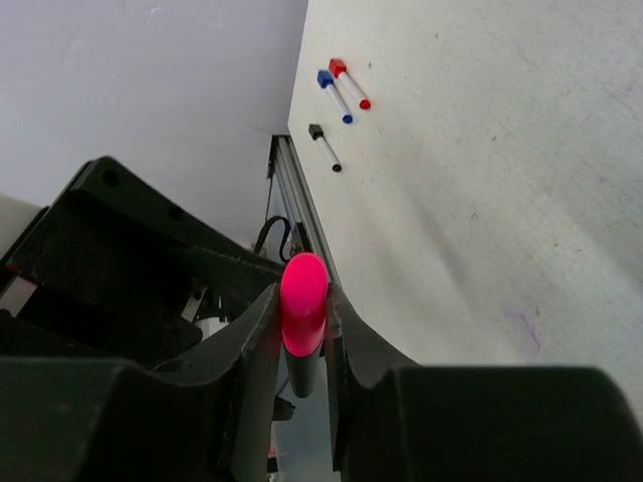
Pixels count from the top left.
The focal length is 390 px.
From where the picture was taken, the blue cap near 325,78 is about 445 millimetres away.
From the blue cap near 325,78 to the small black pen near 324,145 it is 74 millimetres.
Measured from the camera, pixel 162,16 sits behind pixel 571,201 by 380 millimetres.
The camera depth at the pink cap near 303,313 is 128 millimetres.
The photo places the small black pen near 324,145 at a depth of 469 millimetres.
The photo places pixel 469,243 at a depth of 236 millimetres.
